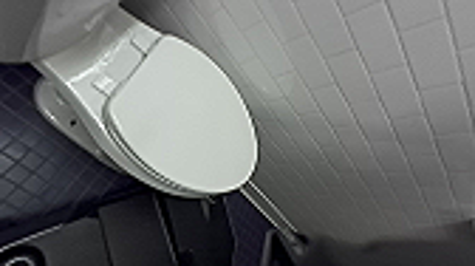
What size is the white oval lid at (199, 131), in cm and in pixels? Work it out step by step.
Real size ≈ 41.4 cm
Opposite edges: (133, 76), (250, 174)
Size in the image = √((250 - 133)² + (174 - 76)²) = 153 px
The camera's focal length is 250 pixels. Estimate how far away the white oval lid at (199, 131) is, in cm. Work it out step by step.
Depth = focal length · real size / size in the image = 250 · 41.4 / 153 = 67.6 cm
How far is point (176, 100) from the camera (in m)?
0.619
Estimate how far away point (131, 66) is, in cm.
58.5
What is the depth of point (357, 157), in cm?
82.2
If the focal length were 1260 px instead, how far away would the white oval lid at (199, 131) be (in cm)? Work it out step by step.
Depth = focal length · real size / size in the image = 1260 · 41.4 / 153 = 340.9 cm
